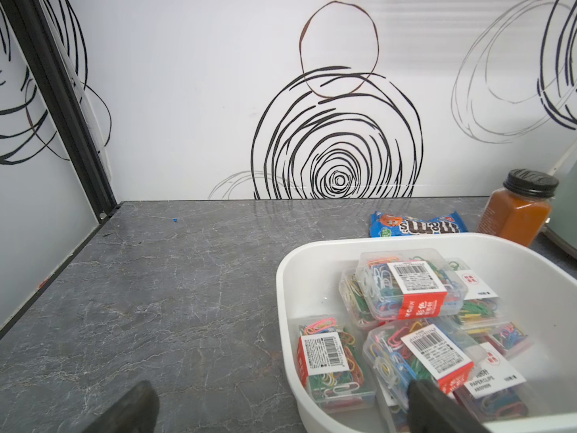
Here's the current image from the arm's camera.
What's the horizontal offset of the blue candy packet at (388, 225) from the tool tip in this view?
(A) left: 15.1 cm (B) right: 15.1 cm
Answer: B
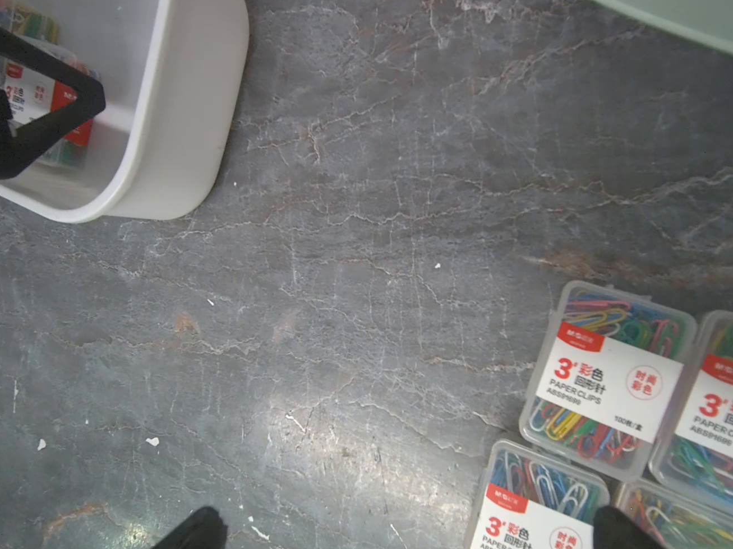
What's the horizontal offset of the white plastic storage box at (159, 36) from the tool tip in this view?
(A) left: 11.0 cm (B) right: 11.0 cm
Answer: A
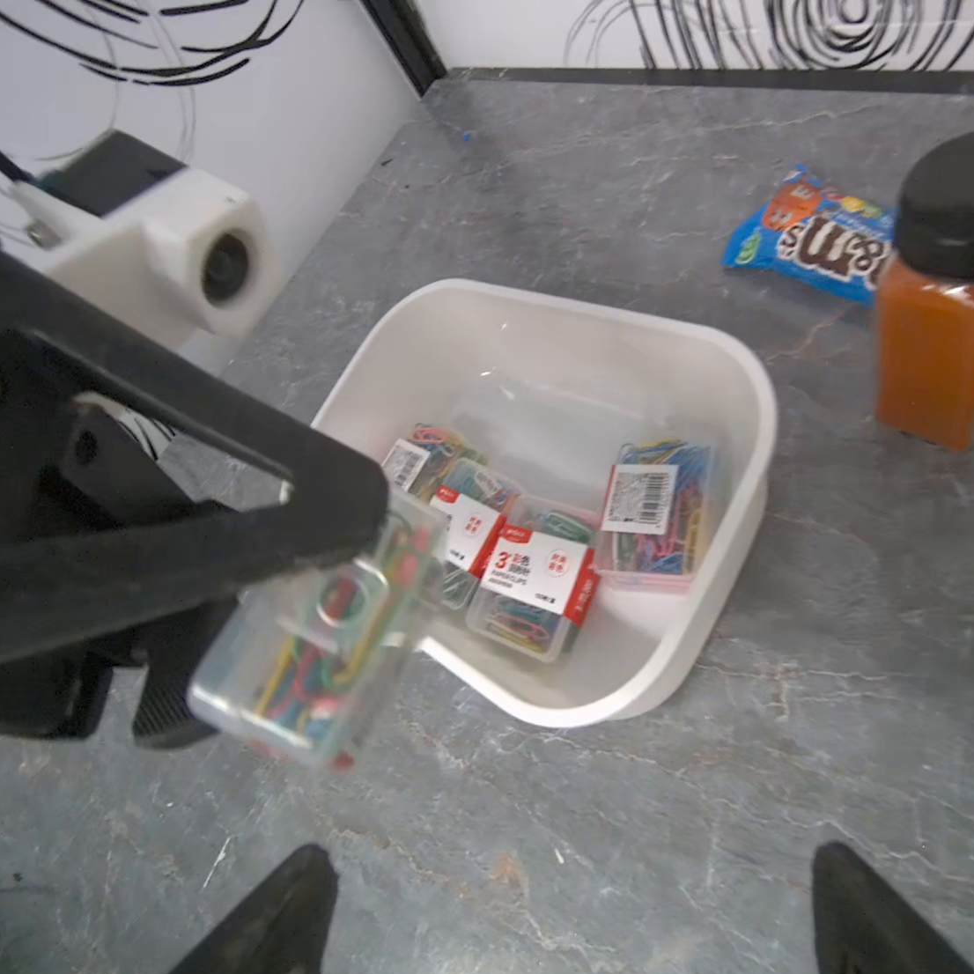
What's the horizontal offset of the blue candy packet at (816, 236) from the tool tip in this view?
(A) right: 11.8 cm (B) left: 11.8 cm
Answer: A
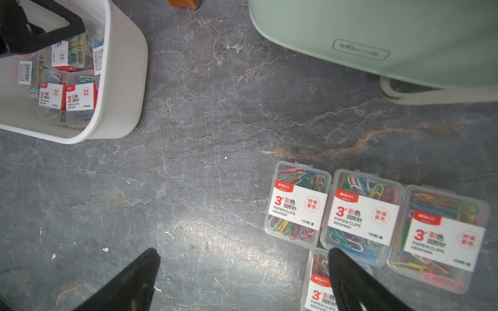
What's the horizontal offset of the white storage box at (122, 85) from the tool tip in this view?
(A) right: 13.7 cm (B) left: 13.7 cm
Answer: B
